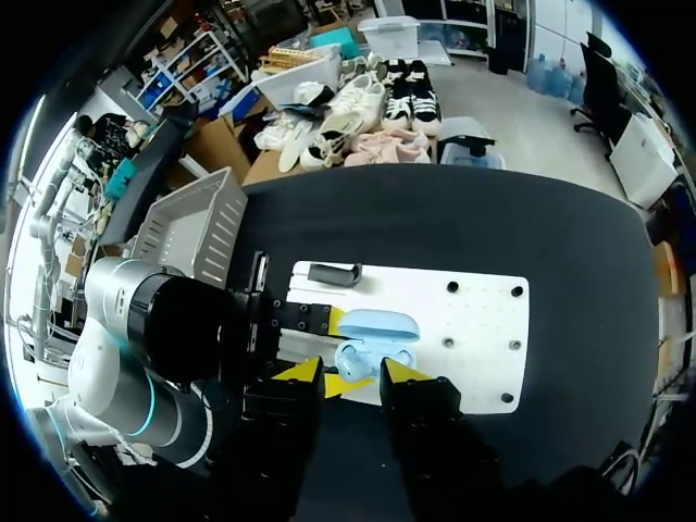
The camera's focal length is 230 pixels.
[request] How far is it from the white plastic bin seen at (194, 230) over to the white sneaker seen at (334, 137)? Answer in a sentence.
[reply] It's about 466 mm.
